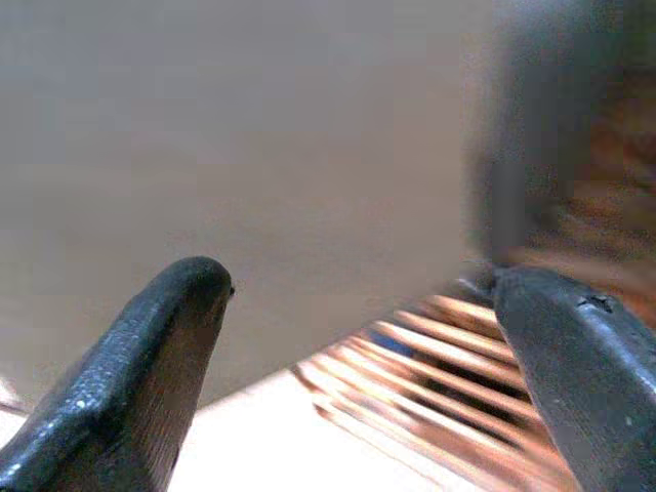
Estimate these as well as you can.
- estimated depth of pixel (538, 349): 8 cm
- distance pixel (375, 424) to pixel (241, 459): 31 cm
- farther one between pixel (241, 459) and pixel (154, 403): Pixel (241, 459)
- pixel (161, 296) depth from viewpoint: 7 cm
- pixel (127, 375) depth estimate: 6 cm
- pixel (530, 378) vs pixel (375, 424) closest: Pixel (530, 378)
